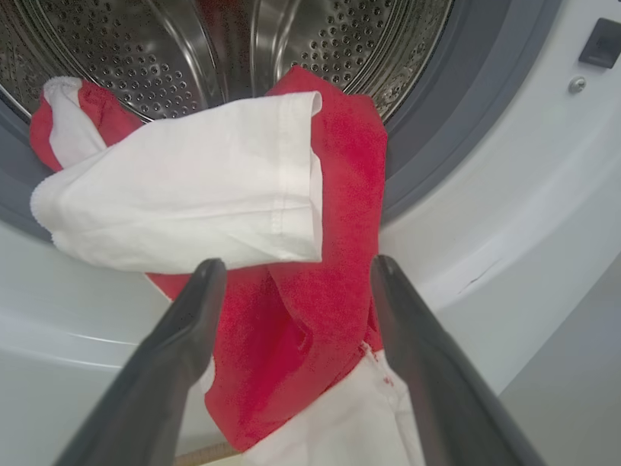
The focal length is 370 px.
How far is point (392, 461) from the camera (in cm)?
20.3
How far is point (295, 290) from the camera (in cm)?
19.1
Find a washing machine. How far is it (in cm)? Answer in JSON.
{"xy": [556, 60], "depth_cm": 18.6}
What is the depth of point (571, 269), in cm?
26.1
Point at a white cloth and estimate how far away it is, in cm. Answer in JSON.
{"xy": [200, 191], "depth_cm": 17.4}
